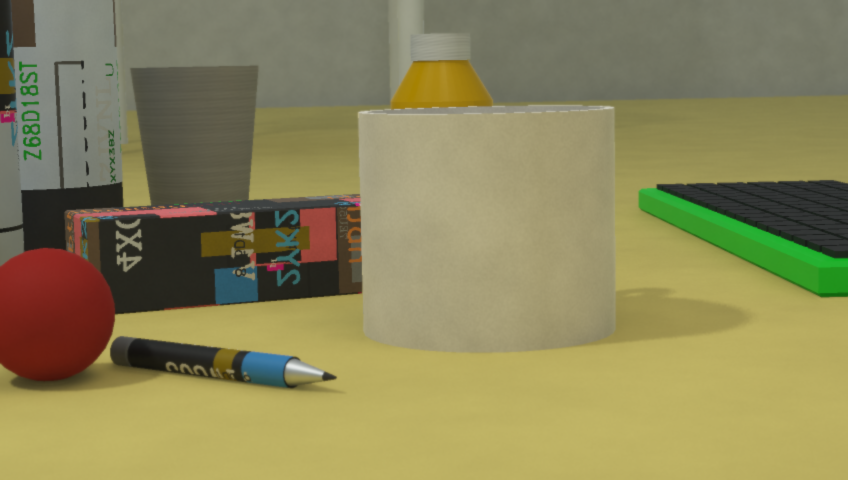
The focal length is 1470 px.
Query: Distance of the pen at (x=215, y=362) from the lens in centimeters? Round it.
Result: 43
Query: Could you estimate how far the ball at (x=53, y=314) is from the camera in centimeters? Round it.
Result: 42
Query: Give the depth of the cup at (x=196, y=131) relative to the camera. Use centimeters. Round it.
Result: 76
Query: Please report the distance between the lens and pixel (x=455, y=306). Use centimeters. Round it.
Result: 47
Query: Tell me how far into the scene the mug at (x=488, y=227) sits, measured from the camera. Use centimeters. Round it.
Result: 47
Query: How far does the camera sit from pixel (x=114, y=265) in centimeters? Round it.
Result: 56
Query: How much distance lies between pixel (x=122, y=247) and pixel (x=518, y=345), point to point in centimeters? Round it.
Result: 17
